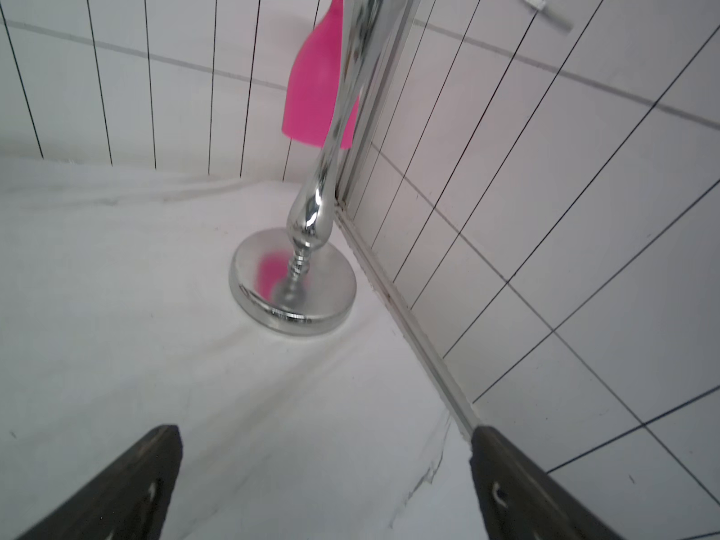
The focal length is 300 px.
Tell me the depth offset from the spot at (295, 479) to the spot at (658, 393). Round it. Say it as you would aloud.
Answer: Five centimetres
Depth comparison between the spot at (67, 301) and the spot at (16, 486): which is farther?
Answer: The spot at (67, 301)
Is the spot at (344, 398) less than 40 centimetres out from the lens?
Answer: Yes
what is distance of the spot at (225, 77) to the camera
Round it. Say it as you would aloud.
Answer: Forty-one centimetres
